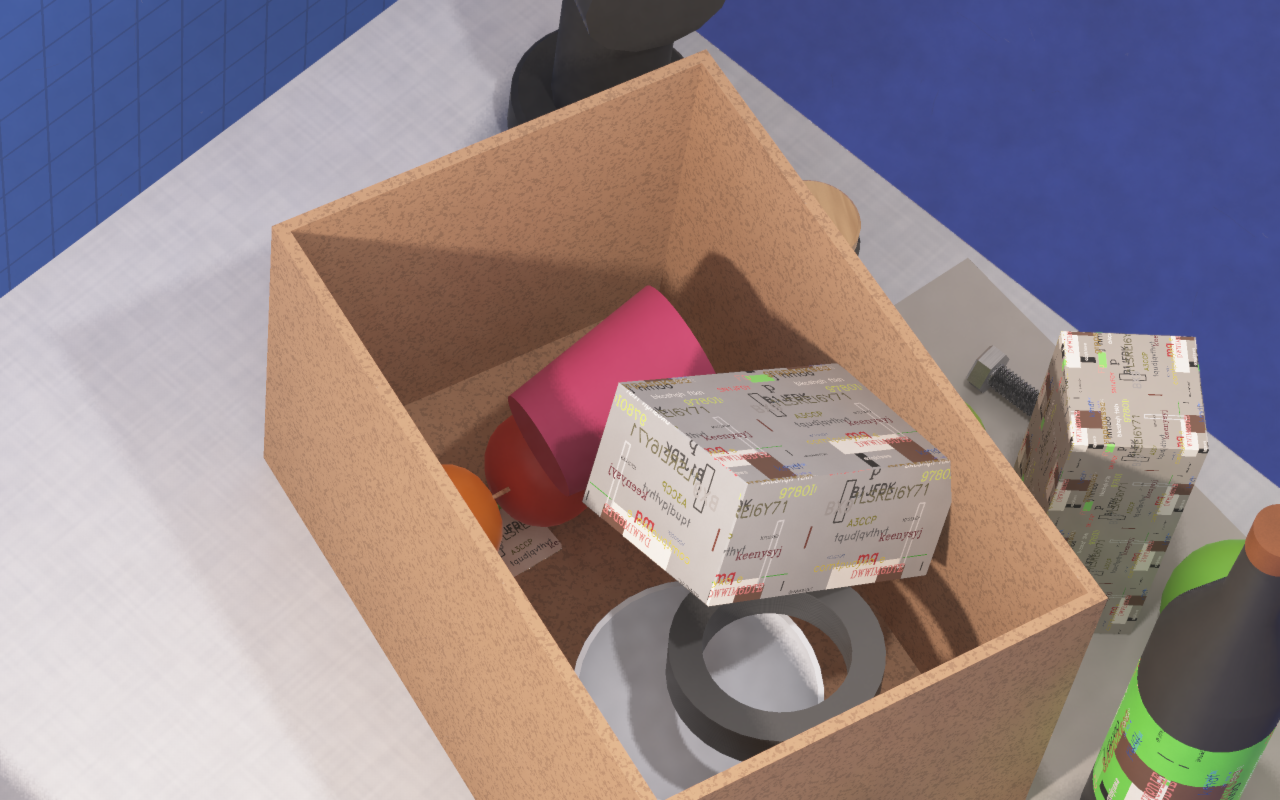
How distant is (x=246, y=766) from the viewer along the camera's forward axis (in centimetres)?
198.2

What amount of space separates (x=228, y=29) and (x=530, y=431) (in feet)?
1.048

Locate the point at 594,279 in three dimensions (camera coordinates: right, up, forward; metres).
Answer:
(-0.026, 0.068, 2.115)

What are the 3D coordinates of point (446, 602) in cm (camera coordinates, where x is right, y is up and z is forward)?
(-9.8, -10.2, 189.3)

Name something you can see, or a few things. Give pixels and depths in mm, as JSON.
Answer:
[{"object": "box", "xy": [1117, 456], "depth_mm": 1927}, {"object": "cup", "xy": [591, 381], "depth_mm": 1970}]

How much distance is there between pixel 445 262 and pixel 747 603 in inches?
10.07

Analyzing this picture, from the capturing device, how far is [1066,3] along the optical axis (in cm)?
323.7

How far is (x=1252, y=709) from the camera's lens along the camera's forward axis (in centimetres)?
184.2

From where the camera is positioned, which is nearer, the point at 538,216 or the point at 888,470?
the point at 888,470

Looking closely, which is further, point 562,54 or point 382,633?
point 562,54

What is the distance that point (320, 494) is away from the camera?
201.6cm

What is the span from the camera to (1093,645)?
81.72 inches

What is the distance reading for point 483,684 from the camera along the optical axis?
189.2cm

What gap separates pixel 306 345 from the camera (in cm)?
193.2

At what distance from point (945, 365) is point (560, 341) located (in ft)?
0.734

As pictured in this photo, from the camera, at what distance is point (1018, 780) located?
1981 mm

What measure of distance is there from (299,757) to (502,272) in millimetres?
287

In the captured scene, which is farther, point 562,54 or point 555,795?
point 562,54
